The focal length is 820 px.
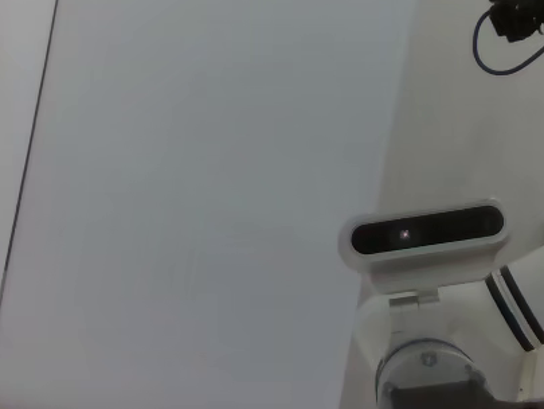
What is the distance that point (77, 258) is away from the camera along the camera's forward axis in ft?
2.954

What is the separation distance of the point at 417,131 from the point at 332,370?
3.241 ft

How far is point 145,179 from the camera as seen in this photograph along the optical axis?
89.8 centimetres

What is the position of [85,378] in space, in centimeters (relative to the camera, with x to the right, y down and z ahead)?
(-20.2, 18.9, 89.7)

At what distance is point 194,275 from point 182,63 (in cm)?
23.2

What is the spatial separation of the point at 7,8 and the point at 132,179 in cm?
21.6

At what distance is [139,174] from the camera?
2.949ft

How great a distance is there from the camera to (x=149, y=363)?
89.3 centimetres

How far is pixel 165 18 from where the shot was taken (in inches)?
35.50

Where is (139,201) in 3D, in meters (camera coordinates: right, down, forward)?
(-0.146, -0.004, 0.898)

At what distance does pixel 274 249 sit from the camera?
888 mm

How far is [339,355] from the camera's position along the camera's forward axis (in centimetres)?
88.9

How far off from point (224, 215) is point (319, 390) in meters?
0.214

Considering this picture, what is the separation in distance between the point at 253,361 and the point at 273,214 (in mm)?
160

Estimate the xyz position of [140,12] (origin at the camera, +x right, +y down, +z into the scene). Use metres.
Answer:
(-0.145, -0.211, 0.903)

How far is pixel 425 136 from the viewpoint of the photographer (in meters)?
1.779

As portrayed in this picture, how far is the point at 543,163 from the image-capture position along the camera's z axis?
175.2 centimetres

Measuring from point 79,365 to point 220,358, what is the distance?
0.153 m
